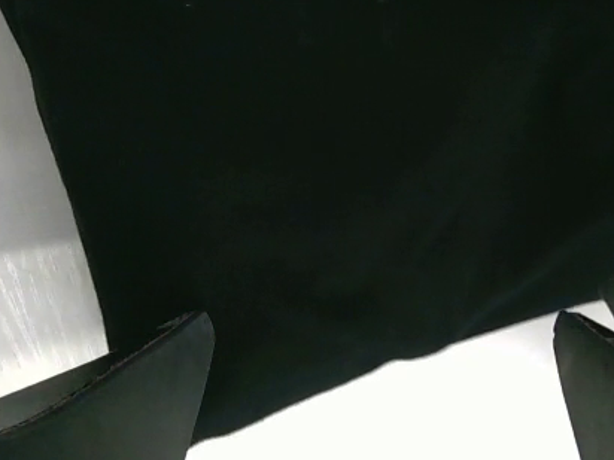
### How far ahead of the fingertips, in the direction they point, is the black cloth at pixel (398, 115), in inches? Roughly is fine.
2 inches more.

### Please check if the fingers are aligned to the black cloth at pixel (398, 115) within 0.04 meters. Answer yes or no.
yes

